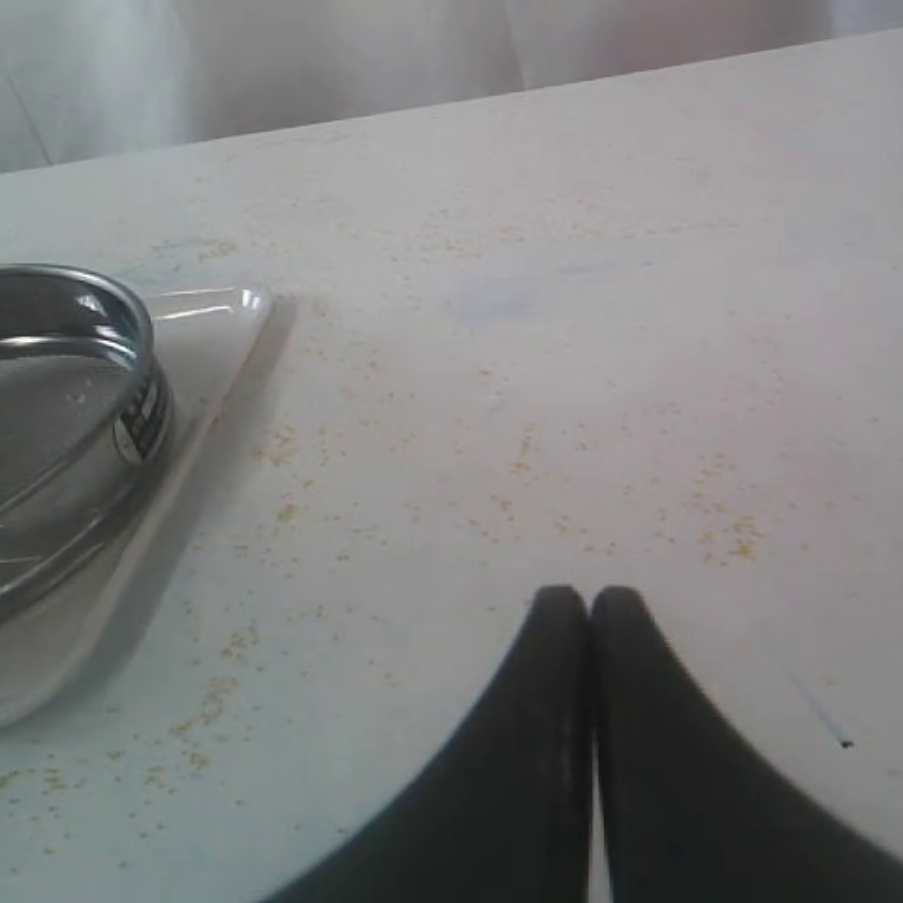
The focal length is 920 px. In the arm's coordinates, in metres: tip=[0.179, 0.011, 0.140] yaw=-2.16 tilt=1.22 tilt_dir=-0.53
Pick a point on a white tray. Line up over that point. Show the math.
White tray: at (29, 657)
Spot straight below the gripper: below the picture
Gap right in the picture ≈ -0.211 m
Gap up in the picture ≈ 0.123 m
Picture right, in the arm's axes = (cos(yaw), sin(yaw)) = (cos(-2.16), sin(-2.16)) = (-0.556, -0.831)
Picture up, in the arm's axes = (-sin(yaw), cos(yaw)) = (0.831, -0.556)
Move = gap right · picture right + gap up · picture up = -0.211 · (-0.556, -0.831) + 0.123 · (0.831, -0.556) = (0.220, 0.107) m
New position = tip + move = (0.179, 0.011) + (0.220, 0.107) = (0.399, 0.118) m
Length of the move = √(0.220² + 0.107²) = 0.245 m
Lined up already (within 0.02 m)? 0.245 ≥ 0.02, so no
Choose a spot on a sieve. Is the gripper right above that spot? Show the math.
Sieve: at (70, 386)
Spot straight below the gripper: below the picture
Gap right in the picture ≈ -0.259 m
Gap up in the picture ≈ 0.274 m
Picture right, in the arm's axes = (cos(yaw), sin(yaw)) = (cos(-2.16), sin(-2.16)) = (-0.556, -0.831)
Picture up, in the arm's axes = (-sin(yaw), cos(yaw)) = (0.831, -0.556)
Move = gap right · picture right + gap up · picture up = -0.259 · (-0.556, -0.831) + 0.274 · (0.831, -0.556) = (0.372, 0.063) m
New position = tip + move = (0.179, 0.011) + (0.372, 0.063) = (0.551, 0.074) m
Length of the move = √(0.372² + 0.063²) = 0.377 m
Lined up (within 0.02 m)? 0.377 ≥ 0.02, so no
